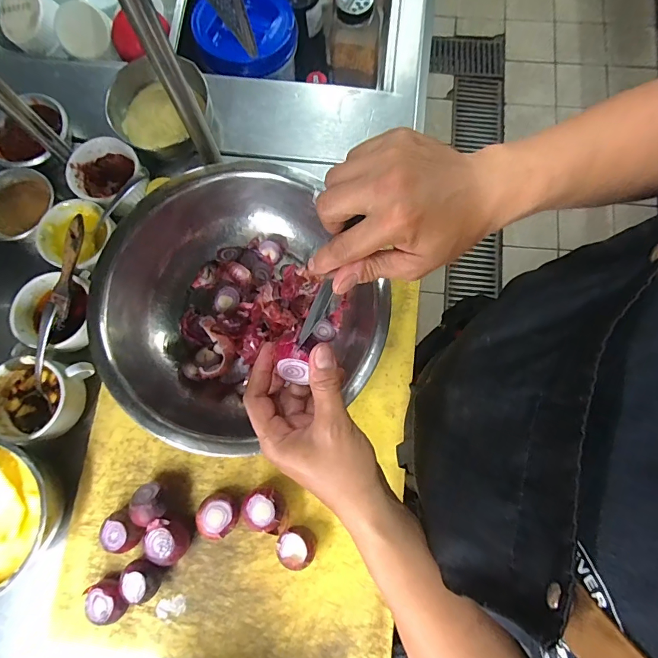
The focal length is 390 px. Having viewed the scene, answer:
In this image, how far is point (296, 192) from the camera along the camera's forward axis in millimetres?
478

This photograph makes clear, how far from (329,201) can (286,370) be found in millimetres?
130

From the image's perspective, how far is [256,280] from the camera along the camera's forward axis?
52.6 centimetres

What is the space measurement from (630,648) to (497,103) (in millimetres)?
1936

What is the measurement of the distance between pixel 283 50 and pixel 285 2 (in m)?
0.101

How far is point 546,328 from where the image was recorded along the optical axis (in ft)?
0.876

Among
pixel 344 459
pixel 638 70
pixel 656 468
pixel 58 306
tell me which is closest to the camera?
pixel 656 468

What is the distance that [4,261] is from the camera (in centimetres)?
65.3

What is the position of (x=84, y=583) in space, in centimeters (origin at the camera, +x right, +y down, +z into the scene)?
(-28.5, 29.6, 45.8)

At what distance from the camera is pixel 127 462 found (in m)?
0.491

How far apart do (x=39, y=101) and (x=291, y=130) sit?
37.3 centimetres

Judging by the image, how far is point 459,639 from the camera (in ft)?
0.866

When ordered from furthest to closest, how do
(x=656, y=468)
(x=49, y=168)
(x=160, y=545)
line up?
(x=49, y=168)
(x=160, y=545)
(x=656, y=468)

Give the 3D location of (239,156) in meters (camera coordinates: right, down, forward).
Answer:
(-0.135, -0.260, 0.595)

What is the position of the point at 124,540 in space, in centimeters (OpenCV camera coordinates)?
(-23.0, 23.8, 44.2)

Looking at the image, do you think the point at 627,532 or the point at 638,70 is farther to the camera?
the point at 638,70

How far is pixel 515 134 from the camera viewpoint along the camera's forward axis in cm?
162.9

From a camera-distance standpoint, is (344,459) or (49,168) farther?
(49,168)

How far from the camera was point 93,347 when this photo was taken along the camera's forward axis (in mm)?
424

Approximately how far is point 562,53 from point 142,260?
2.085 m

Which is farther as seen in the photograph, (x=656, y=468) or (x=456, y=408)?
(x=456, y=408)

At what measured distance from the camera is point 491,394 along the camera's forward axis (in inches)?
10.87

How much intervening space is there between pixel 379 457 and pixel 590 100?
1.929m
